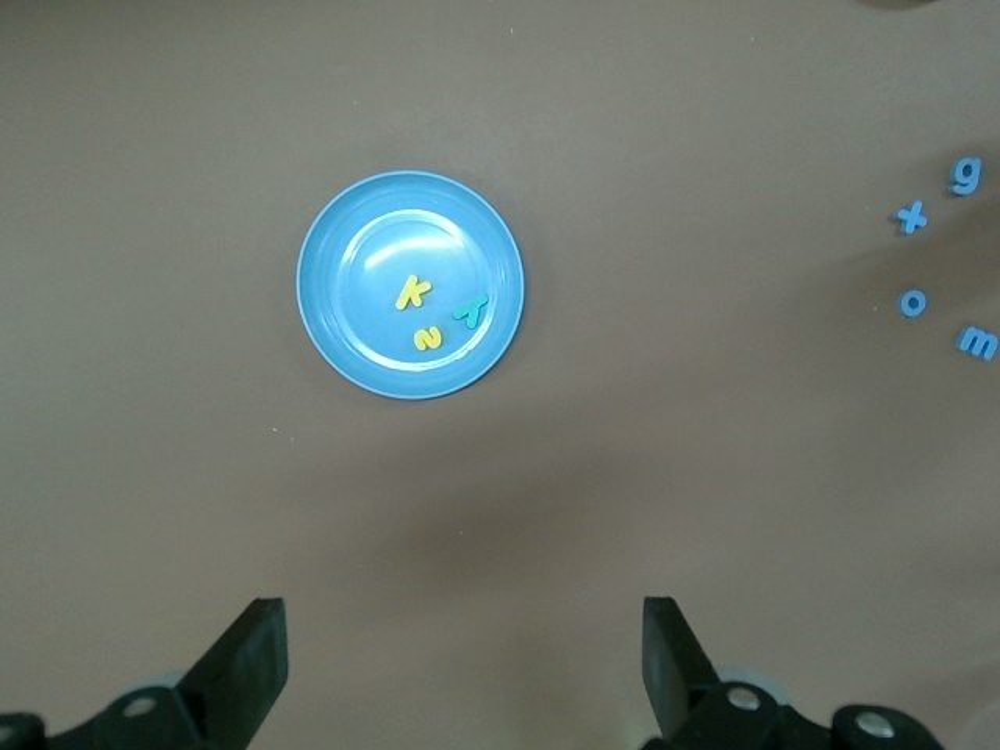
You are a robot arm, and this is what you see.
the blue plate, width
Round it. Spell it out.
Eight inches
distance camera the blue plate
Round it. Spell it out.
Twenty-one inches
